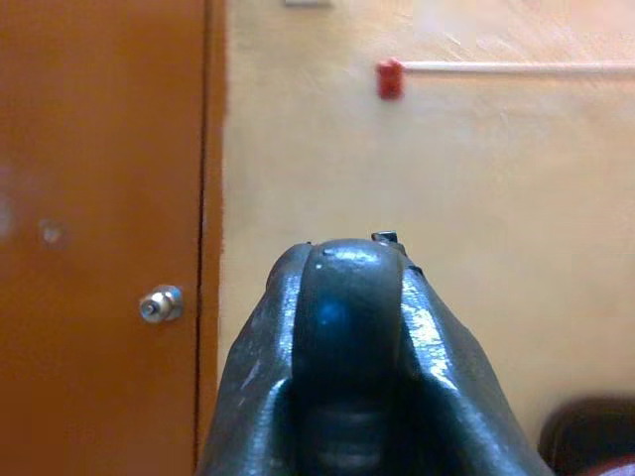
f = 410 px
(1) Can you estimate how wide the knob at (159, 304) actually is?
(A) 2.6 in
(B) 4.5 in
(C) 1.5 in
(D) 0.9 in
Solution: A
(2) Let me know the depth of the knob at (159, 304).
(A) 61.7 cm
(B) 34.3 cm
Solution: A
